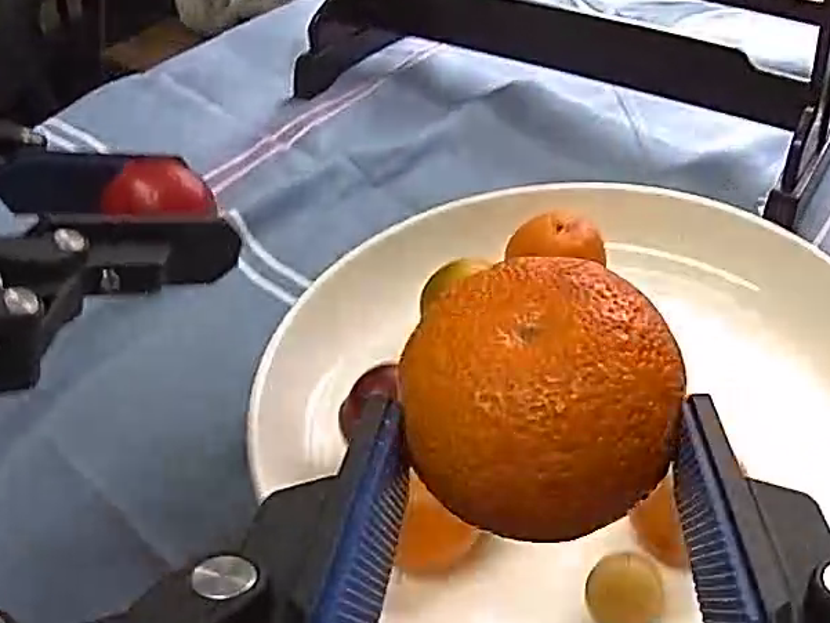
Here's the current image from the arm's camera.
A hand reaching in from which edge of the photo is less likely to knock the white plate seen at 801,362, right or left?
left
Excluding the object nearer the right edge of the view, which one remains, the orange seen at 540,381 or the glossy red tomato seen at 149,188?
the glossy red tomato
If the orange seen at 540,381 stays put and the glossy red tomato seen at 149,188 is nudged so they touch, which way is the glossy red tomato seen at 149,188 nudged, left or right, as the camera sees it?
right
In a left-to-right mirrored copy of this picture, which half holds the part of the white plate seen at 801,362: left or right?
left
